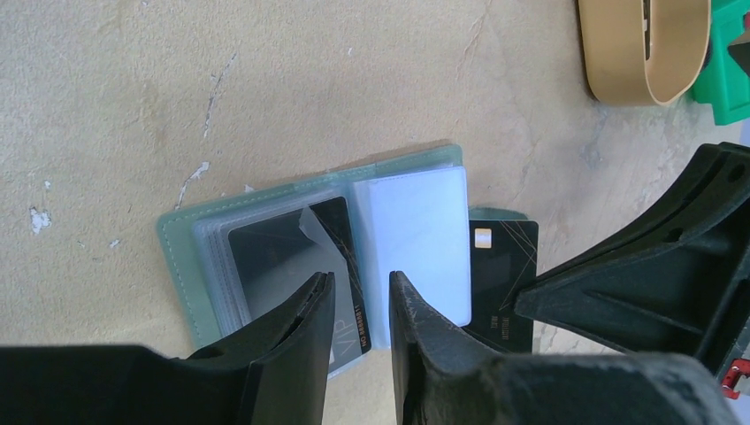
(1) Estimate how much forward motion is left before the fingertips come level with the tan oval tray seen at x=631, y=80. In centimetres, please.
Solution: 15.5 cm
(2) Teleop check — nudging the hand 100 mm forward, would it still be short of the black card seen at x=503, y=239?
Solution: nope
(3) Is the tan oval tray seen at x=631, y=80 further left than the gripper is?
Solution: nope
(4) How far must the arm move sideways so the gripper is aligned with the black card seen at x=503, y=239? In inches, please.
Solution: 3.0 in to the right
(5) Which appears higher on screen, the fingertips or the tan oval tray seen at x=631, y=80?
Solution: the tan oval tray seen at x=631, y=80
